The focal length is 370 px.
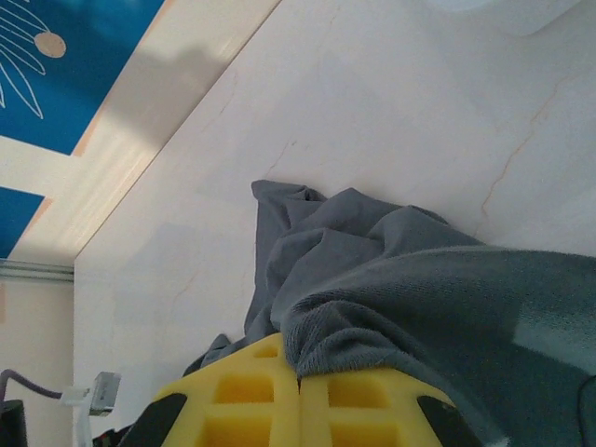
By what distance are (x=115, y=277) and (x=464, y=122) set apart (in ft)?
2.169

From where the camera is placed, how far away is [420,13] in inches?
13.94

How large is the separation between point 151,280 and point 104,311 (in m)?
0.184

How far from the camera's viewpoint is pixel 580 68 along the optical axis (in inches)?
10.08

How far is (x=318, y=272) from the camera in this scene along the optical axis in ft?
1.052

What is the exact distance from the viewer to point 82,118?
0.582m

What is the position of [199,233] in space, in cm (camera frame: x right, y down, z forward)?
(-14.2, 1.4, 53.9)

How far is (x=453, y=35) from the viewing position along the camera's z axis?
326 millimetres

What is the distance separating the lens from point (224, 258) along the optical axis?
48.6 centimetres

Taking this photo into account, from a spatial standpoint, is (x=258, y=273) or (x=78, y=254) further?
(x=78, y=254)

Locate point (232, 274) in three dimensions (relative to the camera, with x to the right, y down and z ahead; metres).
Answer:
(-0.082, 0.065, 0.471)

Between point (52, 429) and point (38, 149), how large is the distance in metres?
0.557

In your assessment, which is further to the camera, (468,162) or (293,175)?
(293,175)

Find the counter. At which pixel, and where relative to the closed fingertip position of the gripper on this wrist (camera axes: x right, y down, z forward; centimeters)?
(391, 113), offset (9.1, -14.1, 26.1)

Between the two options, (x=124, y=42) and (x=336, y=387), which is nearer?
(x=336, y=387)

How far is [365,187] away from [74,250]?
0.782 metres

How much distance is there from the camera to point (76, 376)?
0.744 m

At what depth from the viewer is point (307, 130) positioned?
1.407ft
